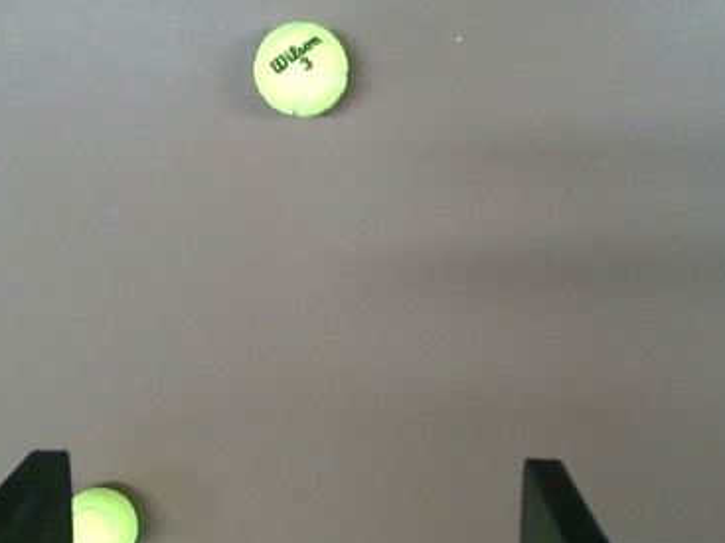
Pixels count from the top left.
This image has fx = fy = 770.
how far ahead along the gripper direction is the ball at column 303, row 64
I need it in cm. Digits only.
38.6
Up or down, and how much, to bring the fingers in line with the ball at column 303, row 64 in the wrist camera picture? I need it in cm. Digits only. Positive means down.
-13.2
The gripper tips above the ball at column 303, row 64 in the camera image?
no
